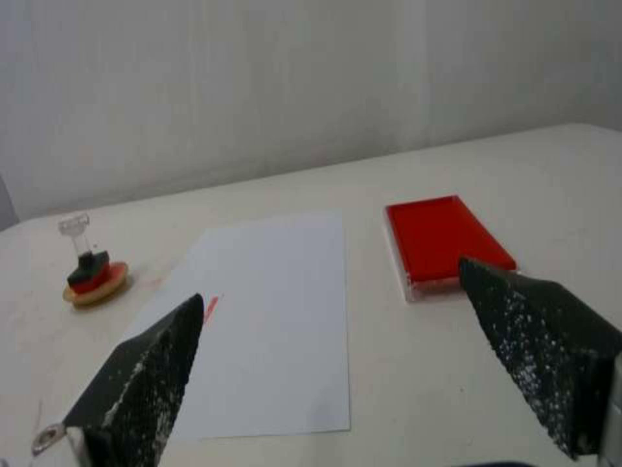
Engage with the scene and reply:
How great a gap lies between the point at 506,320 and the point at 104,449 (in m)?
0.107

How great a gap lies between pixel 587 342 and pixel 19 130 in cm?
92.6

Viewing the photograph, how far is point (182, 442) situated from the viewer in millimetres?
197

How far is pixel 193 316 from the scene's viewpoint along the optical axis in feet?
0.360

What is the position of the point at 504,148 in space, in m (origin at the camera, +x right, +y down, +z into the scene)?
(0.321, -0.108, 0.519)

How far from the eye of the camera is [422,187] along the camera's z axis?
1.478 feet

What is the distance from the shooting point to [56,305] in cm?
35.1

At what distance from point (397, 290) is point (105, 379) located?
241mm

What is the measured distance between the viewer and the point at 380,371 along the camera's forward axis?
217 mm

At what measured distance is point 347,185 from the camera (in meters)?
0.506

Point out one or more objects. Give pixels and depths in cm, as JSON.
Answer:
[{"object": "tiny stamp", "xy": [87, 260], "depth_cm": 33.7}]

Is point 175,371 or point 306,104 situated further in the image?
point 306,104

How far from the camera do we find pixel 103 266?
0.341 m

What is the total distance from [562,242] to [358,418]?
0.798 ft

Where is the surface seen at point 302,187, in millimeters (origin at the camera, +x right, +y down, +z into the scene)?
(-16, -60, 532)

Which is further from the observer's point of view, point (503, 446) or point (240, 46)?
point (240, 46)

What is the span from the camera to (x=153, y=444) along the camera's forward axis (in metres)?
0.083

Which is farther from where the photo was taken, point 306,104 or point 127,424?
point 306,104
